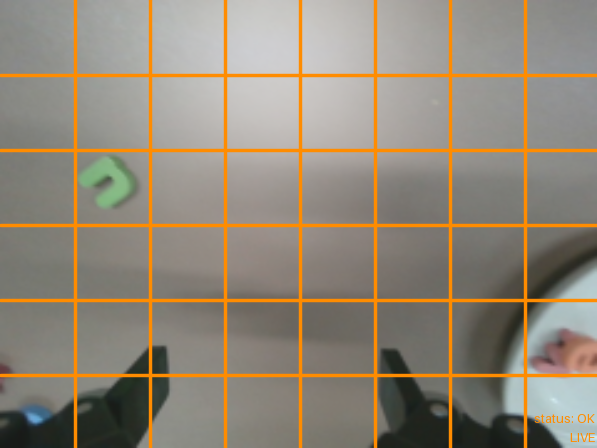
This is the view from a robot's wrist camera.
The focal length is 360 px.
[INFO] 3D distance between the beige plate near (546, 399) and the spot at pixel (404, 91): 247 millimetres.
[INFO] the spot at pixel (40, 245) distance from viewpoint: 217 millimetres.
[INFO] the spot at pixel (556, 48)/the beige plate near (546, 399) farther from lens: The beige plate near (546, 399).
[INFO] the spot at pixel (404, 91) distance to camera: 198 millimetres.
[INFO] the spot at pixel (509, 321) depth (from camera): 247 millimetres.
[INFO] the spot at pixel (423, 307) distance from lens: 241 millimetres.
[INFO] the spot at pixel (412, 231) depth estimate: 224 millimetres.
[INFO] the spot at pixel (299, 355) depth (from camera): 250 millimetres.
